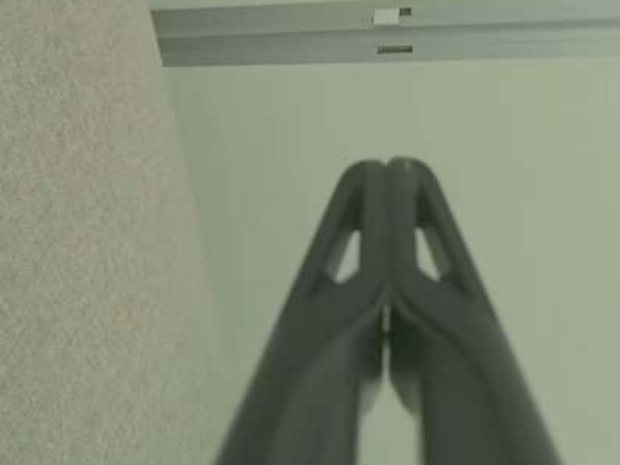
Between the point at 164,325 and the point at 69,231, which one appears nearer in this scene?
the point at 69,231

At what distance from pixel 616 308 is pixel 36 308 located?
75.7cm

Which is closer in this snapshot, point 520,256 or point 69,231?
point 69,231

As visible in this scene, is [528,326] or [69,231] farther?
[528,326]

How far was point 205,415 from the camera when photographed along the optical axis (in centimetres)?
47.7

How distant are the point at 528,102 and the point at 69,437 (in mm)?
574

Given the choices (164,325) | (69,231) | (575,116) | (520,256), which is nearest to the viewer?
(69,231)

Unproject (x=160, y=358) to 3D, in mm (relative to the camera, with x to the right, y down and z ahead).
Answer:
(-75, 63, 404)

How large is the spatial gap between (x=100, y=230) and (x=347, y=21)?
44.2cm

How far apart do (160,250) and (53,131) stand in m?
0.12

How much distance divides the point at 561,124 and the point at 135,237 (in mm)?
519

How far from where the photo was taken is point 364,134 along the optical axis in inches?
31.27

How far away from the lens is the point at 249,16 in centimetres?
72.1

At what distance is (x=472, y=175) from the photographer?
0.80m

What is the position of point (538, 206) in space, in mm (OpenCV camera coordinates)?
(252, -30, 813)

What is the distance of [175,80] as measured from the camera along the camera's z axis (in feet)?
2.57

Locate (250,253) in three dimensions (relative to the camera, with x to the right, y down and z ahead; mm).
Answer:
(-66, 21, 911)

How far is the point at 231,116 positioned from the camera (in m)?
0.80

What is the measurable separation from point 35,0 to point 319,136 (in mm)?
538

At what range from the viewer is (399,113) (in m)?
0.77

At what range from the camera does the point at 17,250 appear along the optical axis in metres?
0.27

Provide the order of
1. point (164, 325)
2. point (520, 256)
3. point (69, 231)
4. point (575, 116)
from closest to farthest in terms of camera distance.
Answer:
point (69, 231)
point (164, 325)
point (575, 116)
point (520, 256)

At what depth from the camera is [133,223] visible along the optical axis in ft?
1.21
